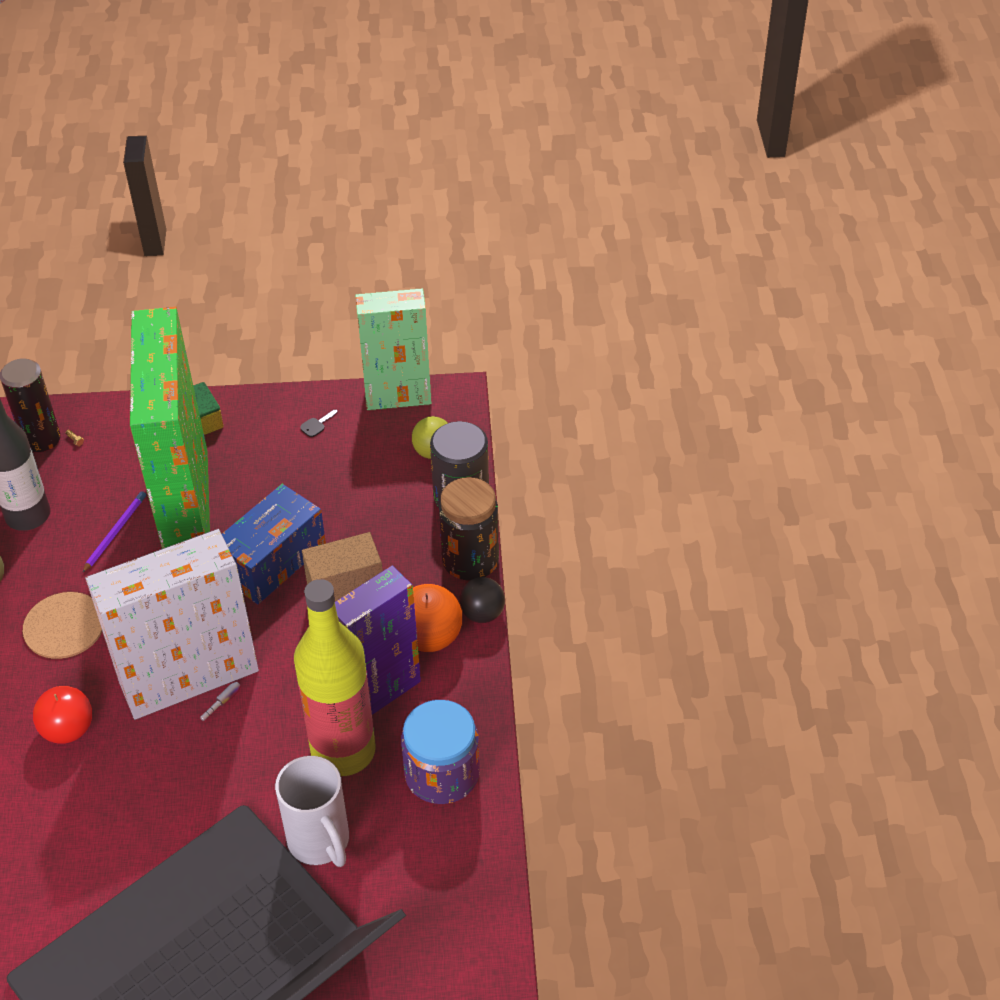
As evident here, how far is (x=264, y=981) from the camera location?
68.04 inches

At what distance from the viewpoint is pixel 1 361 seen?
11.881 feet

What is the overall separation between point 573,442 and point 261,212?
1.050 m

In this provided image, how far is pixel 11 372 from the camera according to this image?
2.156 m

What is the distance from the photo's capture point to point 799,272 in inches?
149.10

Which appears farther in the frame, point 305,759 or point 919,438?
point 919,438

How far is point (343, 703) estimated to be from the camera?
5.897ft

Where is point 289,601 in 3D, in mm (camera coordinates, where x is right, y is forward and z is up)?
(-265, 2073, -128)

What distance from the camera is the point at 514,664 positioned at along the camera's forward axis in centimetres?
307.6

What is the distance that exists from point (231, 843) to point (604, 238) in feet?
7.652

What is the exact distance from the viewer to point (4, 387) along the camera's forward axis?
215.5cm

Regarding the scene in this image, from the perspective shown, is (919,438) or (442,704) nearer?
(442,704)

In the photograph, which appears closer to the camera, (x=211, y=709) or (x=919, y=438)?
(x=211, y=709)

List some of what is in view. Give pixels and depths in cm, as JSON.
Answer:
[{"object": "plug", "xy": [222, 699], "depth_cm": 196.2}, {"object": "coaster", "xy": [62, 625], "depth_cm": 204.7}]

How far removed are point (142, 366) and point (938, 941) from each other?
5.330ft

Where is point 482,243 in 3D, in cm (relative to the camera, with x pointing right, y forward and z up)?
(-4.1, 386.5, 60.2)

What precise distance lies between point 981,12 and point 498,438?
2.046m

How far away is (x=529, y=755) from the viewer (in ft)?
9.665
